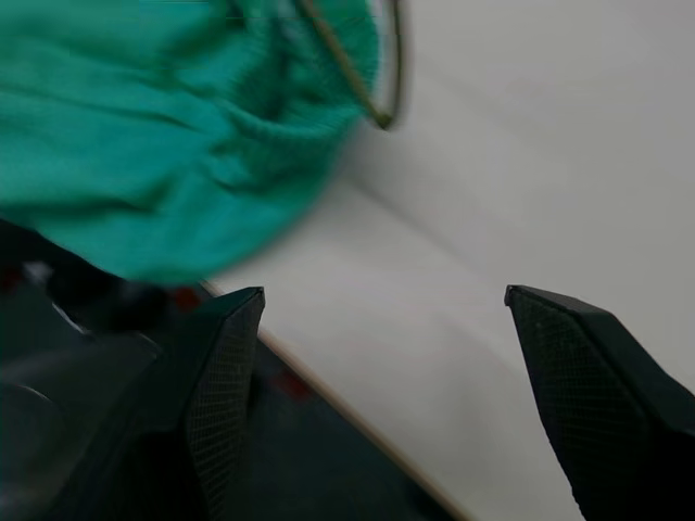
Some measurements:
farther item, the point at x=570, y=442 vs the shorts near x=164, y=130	the shorts near x=164, y=130
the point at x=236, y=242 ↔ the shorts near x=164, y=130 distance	5.8 cm
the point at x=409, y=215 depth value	17.7 cm
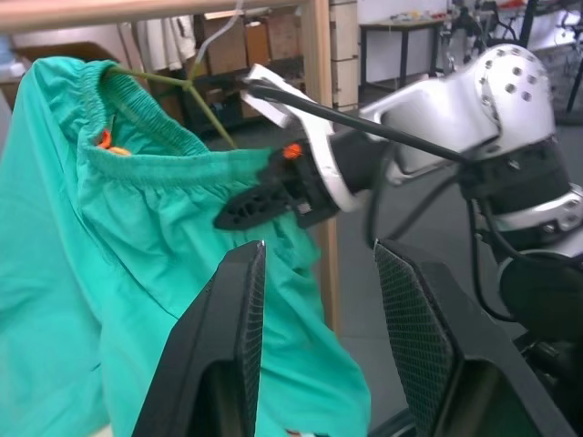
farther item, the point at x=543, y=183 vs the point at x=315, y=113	the point at x=543, y=183
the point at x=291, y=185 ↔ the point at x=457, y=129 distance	11.2 cm
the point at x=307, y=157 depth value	23.7 cm
